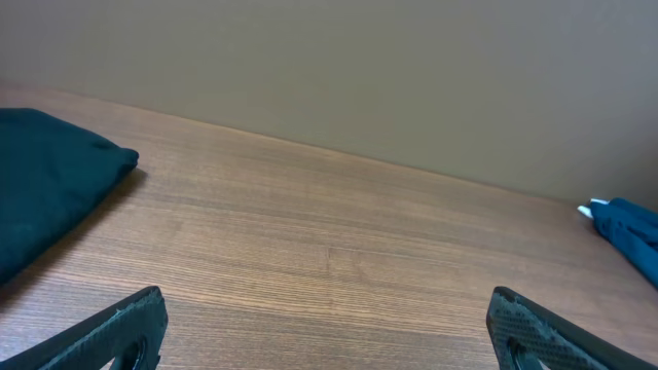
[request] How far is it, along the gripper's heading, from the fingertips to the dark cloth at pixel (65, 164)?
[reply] Approximately 23.3 cm.
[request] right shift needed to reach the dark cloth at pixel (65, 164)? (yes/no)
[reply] No.
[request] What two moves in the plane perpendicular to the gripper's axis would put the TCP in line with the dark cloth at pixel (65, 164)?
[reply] Left by 26.3 cm, down by 5.4 cm.
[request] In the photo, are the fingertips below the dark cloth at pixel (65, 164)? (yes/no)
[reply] Yes.
